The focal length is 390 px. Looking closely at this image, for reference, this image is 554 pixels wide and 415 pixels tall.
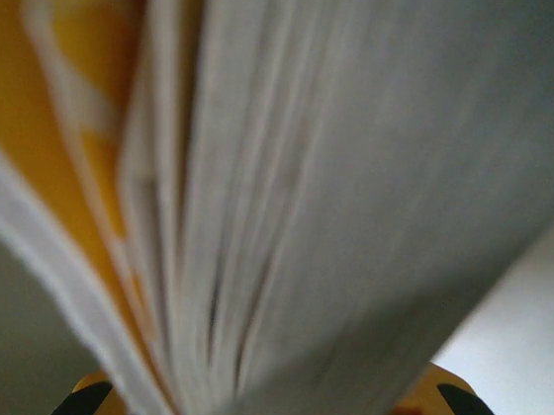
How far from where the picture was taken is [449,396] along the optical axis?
0.204ft

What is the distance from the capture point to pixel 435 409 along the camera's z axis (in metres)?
0.058

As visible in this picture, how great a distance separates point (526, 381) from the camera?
14.9 cm

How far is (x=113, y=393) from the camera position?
2.38 inches
